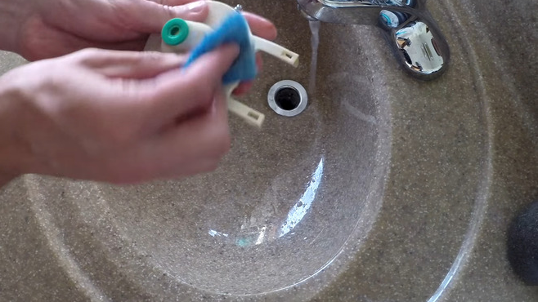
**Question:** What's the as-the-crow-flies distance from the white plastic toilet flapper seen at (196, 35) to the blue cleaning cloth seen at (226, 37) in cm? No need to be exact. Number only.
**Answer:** 6

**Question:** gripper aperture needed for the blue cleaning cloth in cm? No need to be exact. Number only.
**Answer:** 5

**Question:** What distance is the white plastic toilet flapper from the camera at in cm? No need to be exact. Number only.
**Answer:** 46

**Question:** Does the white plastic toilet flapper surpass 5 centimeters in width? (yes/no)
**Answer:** Yes

